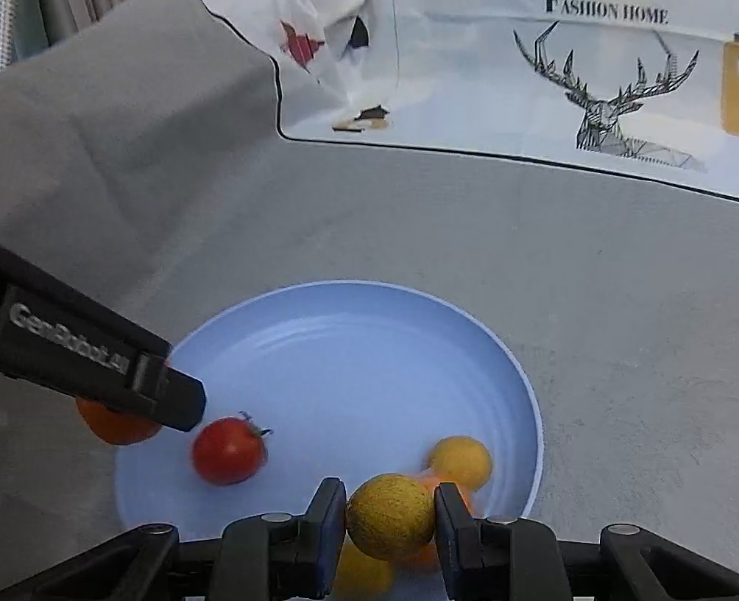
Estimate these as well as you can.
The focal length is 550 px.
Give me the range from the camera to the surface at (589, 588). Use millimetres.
About 82 mm

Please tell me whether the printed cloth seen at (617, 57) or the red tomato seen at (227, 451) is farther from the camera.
The printed cloth

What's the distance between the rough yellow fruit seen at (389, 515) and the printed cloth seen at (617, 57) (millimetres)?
About 529 mm

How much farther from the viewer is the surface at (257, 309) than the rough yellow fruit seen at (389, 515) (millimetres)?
About 187 mm

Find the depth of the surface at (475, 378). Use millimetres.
About 261 mm

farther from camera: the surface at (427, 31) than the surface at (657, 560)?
Yep

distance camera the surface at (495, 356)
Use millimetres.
About 259 mm

